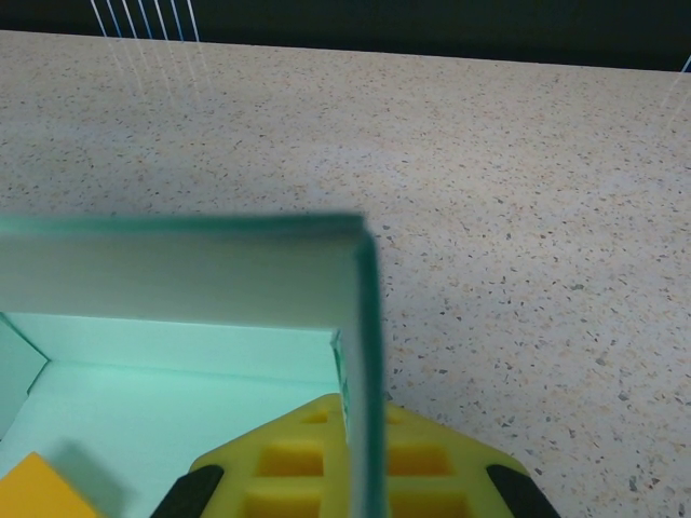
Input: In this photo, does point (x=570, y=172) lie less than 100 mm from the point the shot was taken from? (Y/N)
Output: N
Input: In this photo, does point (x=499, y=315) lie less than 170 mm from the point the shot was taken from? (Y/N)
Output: N
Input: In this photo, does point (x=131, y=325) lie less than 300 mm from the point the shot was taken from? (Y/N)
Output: Y
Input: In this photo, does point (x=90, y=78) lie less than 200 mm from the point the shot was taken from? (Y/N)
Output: N
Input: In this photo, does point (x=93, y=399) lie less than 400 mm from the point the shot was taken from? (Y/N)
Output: Y
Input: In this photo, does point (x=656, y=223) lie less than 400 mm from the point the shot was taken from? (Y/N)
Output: Y
